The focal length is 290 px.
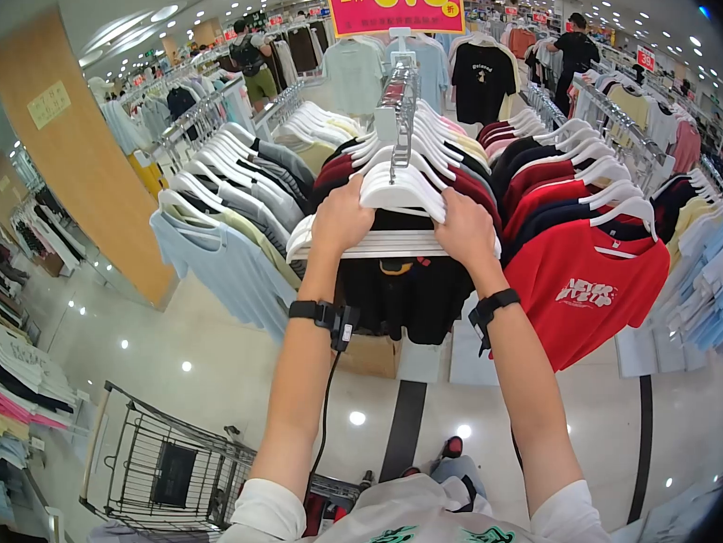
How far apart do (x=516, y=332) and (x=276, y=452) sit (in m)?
0.338

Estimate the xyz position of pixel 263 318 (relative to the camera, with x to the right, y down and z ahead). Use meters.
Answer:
(-0.278, 0.136, 0.785)

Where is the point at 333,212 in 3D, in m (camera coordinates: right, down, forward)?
(-0.039, -0.084, 0.405)

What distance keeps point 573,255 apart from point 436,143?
1.156 ft

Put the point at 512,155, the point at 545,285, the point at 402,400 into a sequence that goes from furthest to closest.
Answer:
the point at 402,400
the point at 512,155
the point at 545,285

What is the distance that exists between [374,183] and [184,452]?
40.85 inches

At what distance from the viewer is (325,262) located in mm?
389

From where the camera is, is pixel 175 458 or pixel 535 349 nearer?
pixel 535 349

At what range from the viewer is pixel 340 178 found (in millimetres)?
563

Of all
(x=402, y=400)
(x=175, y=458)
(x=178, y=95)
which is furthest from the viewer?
(x=178, y=95)

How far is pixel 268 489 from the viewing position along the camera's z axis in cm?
23.1

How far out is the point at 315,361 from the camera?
353mm

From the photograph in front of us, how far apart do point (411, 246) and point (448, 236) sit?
8.3 cm

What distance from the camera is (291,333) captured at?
0.368m

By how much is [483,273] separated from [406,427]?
1.175 metres

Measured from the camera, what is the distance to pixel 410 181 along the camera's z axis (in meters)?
0.397

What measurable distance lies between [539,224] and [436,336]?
0.510m

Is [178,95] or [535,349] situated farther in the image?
[178,95]

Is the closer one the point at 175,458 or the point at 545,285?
the point at 545,285

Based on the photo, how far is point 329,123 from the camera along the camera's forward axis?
956mm

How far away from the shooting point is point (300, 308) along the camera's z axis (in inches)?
14.78

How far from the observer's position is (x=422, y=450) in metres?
1.204

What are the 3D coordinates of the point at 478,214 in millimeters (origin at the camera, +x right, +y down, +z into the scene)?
(183, -88, 417)
